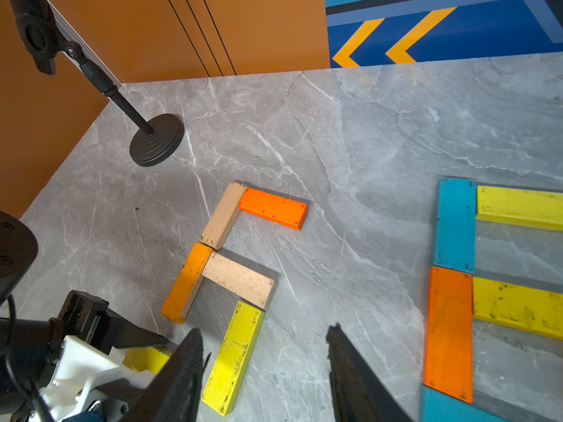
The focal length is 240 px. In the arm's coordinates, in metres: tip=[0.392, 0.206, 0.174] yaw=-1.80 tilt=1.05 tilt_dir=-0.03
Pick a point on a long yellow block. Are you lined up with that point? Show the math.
Long yellow block: pixel (502, 303)
Where the gripper would land if it went straight down: (320, 354)
Error right in the image ≈ 0.148 m
Error up in the image ≈ 0.031 m
Image right, in the arm's axes = (cos(yaw), sin(yaw)) = (cos(-1.80), sin(-1.80)) = (-0.227, -0.974)
Image up, in the arm's axes = (-sin(yaw), cos(yaw)) = (0.974, -0.227)
Move = error right × image right + error up × image up = 0.148 × (-0.227, -0.974) + 0.031 × (0.974, -0.227) = (-0.003, -0.151) m
New position = tip + move = (0.392, 0.206) + (-0.003, -0.151) = (0.389, 0.055) m
Length of the move = √((-0.003)² + (-0.151)²) = 0.151 m
Lined up (within 0.02 m)? 0.151 ≥ 0.02, so no
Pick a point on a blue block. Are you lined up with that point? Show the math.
Blue block: pixel (457, 207)
Where the gripper would land if it went straight down: (320, 354)
Error right in the image ≈ 0.146 m
Error up in the image ≈ 0.114 m
Image right, in the arm's axes = (cos(yaw), sin(yaw)) = (cos(-1.80), sin(-1.80)) = (-0.227, -0.974)
Image up, in the arm's axes = (-sin(yaw), cos(yaw)) = (0.974, -0.227)
Move = error right × image right + error up × image up = 0.146 × (-0.227, -0.974) + 0.114 × (0.974, -0.227) = (0.078, -0.168) m
New position = tip + move = (0.392, 0.206) + (0.078, -0.168) = (0.470, 0.038) m
Length of the move = √(0.078² + (-0.168)²) = 0.185 m
Lined up (within 0.02 m)? 0.185 ≥ 0.02, so no
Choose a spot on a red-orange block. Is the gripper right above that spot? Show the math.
Red-orange block: pixel (448, 352)
Where the gripper would land if it went straight down: (320, 354)
Error right in the image ≈ 0.100 m
Error up in the image ≈ 0.001 m
Image right, in the arm's axes = (cos(yaw), sin(yaw)) = (cos(-1.80), sin(-1.80)) = (-0.227, -0.974)
Image up, in the arm's axes = (-sin(yaw), cos(yaw)) = (0.974, -0.227)
Move = error right × image right + error up × image up = 0.100 × (-0.227, -0.974) + 0.001 × (0.974, -0.227) = (-0.022, -0.098) m
New position = tip + move = (0.392, 0.206) + (-0.022, -0.098) = (0.370, 0.108) m
Length of the move = √((-0.022)² + (-0.098)²) = 0.100 m
Lined up (within 0.02 m)? 0.100 ≥ 0.02, so no
